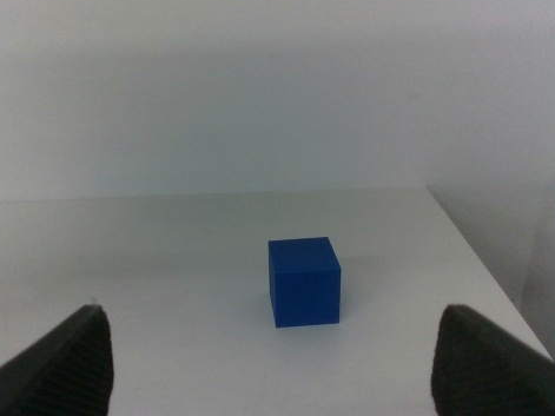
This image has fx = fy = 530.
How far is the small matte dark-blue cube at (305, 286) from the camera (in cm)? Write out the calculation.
Real span ≈ 6.6 cm
Endpoints: (302, 239), (308, 324)
Span in the image = √((308 - 302)² + (324 - 239)²) = 85 px
Depth = focal length × real span / span in the image = 530 × 6.6 / 85 = 41.2 cm
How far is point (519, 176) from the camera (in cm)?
66.2
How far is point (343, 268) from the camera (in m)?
0.500
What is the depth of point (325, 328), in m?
0.421
